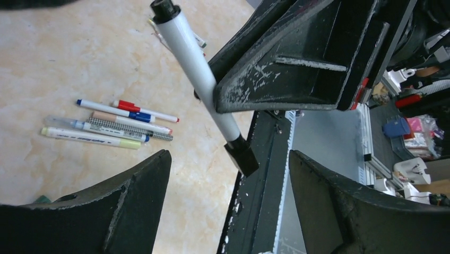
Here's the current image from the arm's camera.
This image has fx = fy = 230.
I need the approach-axis distance from the fingertips to the white pen located at <53, 121>. Answer in inches.
Answer:
4.6 inches.
Is the yellow cap located at <127, 144> inside 7 inches of the manipulator's finger tips? True or false?
Answer:
False.
Relative to my fingertips, how far to the side is the white pen located at <53, 121>? Answer in inches.
Answer:
9.1 inches left.
